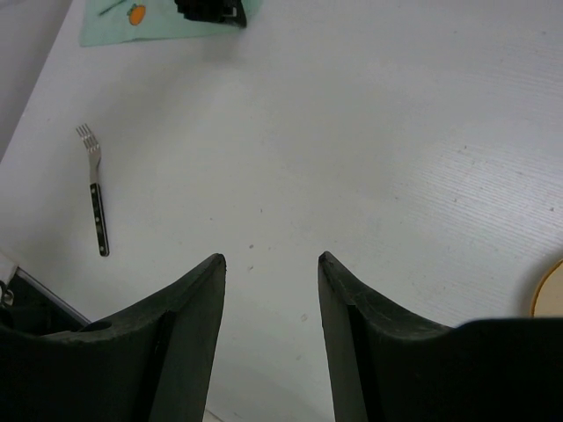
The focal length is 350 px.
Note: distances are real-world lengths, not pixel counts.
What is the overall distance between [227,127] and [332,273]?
39.6 centimetres

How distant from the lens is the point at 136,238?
50.3cm

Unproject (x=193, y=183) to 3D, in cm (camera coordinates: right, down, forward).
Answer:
(-12.5, -4.2, 48.3)

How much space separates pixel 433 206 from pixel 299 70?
23.9 centimetres

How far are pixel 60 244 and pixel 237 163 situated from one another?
13.08 inches

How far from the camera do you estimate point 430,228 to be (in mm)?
371

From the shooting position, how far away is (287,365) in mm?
404

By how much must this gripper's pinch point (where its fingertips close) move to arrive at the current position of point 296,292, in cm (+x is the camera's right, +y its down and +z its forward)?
(2.1, 7.4, 26.3)

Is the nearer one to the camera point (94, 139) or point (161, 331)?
point (161, 331)

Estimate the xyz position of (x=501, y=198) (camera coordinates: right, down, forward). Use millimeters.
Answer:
(224, -16, 352)

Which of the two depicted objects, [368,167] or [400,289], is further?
[368,167]

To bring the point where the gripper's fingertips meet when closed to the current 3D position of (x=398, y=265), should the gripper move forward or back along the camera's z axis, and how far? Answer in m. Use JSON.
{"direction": "forward", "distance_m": 0.228}

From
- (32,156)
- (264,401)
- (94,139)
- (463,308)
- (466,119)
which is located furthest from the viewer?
(32,156)

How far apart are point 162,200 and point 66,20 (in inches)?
16.76

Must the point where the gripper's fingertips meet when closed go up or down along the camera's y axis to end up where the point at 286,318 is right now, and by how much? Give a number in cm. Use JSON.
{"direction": "down", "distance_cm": 10.5}

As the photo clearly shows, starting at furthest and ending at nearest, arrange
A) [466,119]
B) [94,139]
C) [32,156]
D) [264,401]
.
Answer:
[32,156]
[94,139]
[264,401]
[466,119]

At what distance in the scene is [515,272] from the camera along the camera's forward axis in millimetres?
339

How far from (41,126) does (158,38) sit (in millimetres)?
270

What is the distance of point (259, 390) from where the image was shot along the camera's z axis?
0.410 metres

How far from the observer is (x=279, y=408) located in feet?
1.310

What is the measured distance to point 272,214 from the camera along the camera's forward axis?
0.436 meters

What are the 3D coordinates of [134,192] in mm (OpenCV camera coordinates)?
(-223, -32, 518)

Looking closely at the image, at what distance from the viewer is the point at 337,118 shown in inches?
16.66

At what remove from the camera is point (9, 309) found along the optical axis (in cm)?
48.5

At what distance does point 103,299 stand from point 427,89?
52.0cm

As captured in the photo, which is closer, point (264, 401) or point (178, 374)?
point (178, 374)

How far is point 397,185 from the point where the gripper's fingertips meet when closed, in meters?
0.279
